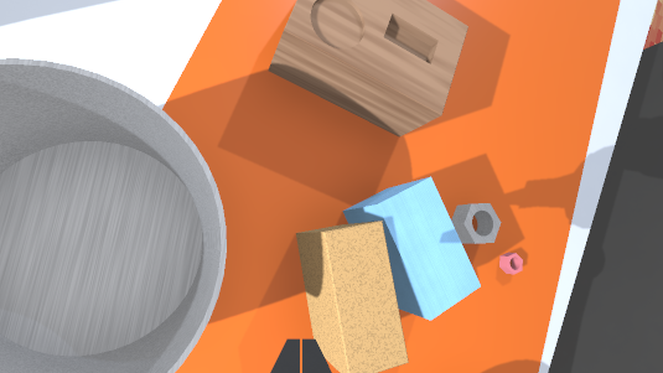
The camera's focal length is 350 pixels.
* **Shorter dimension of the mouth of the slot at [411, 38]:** 2.0 centimetres
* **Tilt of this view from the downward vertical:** 22°
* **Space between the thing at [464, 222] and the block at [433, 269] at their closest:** 3.8 centimetres
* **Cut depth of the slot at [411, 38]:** 0.8 centimetres
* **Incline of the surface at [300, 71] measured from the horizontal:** 90°
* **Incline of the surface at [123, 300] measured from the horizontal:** 0°
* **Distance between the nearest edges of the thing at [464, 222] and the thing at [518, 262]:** 2.5 centimetres
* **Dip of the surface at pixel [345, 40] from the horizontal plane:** 1°
